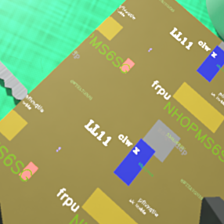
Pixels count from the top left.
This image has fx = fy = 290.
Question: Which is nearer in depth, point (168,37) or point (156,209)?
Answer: point (156,209)

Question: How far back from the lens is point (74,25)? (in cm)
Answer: 17.7

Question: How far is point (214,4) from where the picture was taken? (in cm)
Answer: 19.7

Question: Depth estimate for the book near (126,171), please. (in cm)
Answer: 14.6

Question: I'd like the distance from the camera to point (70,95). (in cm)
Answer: 14.9

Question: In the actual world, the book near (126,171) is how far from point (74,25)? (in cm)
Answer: 9.3

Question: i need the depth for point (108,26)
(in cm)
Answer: 16.4

